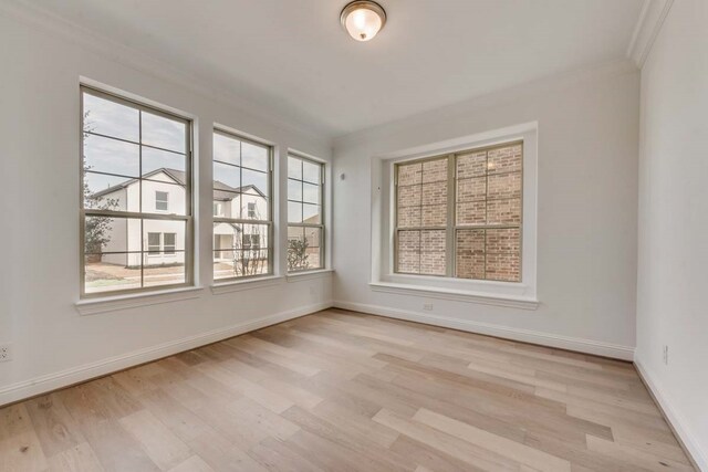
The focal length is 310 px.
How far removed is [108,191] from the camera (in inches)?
105

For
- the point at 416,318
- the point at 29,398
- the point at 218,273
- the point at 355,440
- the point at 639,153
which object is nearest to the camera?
the point at 355,440

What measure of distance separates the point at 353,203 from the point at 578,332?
10.4ft

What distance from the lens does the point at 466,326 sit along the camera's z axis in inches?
147

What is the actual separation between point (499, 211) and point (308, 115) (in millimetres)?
2769

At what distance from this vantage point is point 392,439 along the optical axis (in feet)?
5.74

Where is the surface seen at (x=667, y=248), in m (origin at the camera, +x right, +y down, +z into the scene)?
(2.13, 0.08, 2.07)

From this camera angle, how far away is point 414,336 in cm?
355

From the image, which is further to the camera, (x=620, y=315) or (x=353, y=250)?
(x=353, y=250)

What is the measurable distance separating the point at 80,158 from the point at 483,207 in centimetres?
415

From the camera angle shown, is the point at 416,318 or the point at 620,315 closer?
the point at 620,315

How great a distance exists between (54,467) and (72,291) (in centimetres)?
132

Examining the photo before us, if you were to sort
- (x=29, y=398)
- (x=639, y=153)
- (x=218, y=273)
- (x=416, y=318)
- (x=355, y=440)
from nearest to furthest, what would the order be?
(x=355, y=440), (x=29, y=398), (x=639, y=153), (x=218, y=273), (x=416, y=318)

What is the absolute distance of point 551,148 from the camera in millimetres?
3203

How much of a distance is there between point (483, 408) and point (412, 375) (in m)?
0.63

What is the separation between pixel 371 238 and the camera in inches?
180

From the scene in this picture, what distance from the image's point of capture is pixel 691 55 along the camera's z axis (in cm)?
173

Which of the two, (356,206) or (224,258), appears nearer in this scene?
(224,258)

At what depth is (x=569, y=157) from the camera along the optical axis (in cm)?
311

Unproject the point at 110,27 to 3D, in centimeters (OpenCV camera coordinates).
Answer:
(-191, -163, 239)

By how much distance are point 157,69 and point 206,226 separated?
1.54 metres

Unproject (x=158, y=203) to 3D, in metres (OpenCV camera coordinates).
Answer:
(-1.91, -0.31, 2.99)

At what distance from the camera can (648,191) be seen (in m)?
2.48
